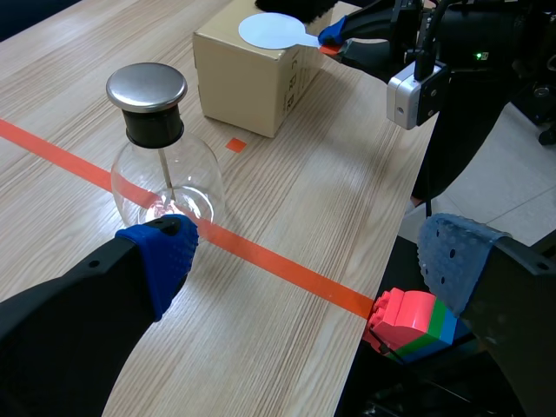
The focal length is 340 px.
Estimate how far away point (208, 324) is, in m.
0.288
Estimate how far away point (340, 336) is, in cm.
29.0
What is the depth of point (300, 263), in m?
0.325
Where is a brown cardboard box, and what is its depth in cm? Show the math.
Location: (252, 86)
Endpoints: (194, 33), (295, 104)
Apparent span = √((295 − 194)² + (104 − 33)²) = 123 px
True span ≈ 14.3 cm
Distance from the camera = focal length × true span / apparent span = 340 × 14.3 / 123 = 39.5 cm
